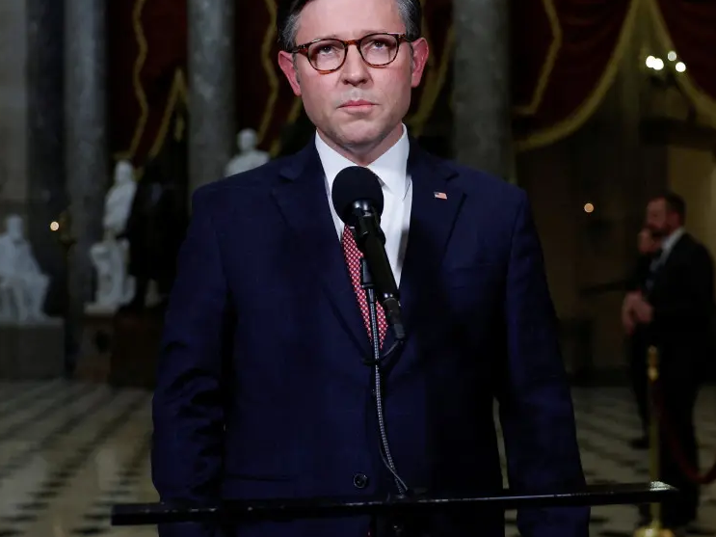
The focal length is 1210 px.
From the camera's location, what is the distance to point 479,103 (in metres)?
15.1

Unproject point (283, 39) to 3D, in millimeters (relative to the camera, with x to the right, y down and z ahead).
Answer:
(-121, -376, 2010)

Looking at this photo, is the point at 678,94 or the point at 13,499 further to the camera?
the point at 678,94

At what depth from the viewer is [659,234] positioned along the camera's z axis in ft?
24.4

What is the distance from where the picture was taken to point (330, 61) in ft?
6.28

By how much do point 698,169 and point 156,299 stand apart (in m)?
9.21

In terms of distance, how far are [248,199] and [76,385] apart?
57.2 ft

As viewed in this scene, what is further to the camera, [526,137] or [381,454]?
[526,137]

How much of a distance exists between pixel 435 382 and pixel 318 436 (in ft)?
0.66

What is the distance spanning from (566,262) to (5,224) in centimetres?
1013

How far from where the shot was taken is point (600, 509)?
25.6 ft

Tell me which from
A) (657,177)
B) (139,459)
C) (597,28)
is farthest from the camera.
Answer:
(657,177)

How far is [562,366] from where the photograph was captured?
6.72ft

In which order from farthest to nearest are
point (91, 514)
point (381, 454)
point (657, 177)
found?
point (657, 177), point (91, 514), point (381, 454)

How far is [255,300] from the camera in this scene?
6.50 ft

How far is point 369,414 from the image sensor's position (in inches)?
74.7

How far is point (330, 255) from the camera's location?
199 cm

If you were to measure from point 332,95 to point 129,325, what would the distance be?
17004mm

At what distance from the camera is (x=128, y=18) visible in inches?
839

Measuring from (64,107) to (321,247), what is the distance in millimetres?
21553

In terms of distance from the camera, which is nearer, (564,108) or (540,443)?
(540,443)

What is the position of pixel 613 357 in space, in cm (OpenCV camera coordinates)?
(400, 139, 1885)

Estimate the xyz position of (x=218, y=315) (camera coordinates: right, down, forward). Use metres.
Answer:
(-0.23, 0.08, 1.99)
